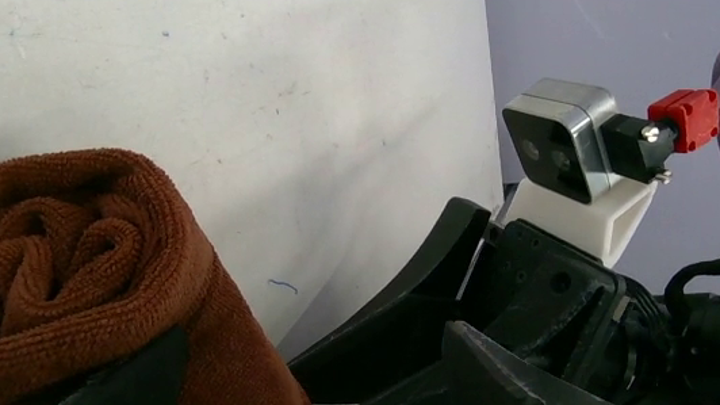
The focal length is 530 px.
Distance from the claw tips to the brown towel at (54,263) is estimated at 6.8 centimetres.
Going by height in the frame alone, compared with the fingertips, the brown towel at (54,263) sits higher.
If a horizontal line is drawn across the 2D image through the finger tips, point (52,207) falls above it.
